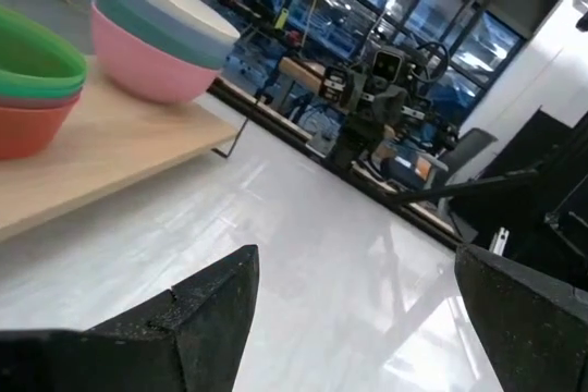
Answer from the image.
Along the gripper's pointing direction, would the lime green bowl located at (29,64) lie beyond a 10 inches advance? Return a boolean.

False

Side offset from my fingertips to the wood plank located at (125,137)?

8.0 inches left.

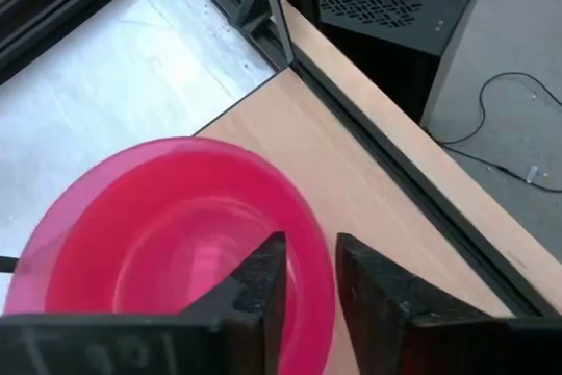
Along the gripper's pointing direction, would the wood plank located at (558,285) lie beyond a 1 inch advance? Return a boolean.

True

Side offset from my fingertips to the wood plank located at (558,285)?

5.1 inches right.

